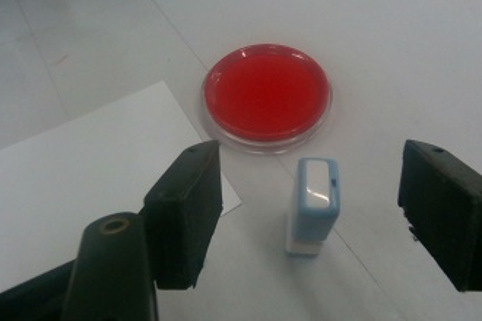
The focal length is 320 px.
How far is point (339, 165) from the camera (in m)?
0.183
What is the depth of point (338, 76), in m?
0.220
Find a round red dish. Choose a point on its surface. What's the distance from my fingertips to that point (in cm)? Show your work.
Where the fingertips would meet: at (307, 164), depth ~ 11.2 cm
Round red dish: at (266, 89), depth ~ 19.6 cm
Ahead = object depth - fingertip depth = 19.6 - 11.2 = 8.4 cm
Right of the fingertips ~ -1.9 cm
Down from the fingertips ~ -4.1 cm
Total distance = sqrt(ahead**2 + right**2 + down**2) = sqrt(8.4**2 + (-1.9)**2 + (-4.1)**2) = 9.5 cm
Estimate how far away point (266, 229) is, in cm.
16.3
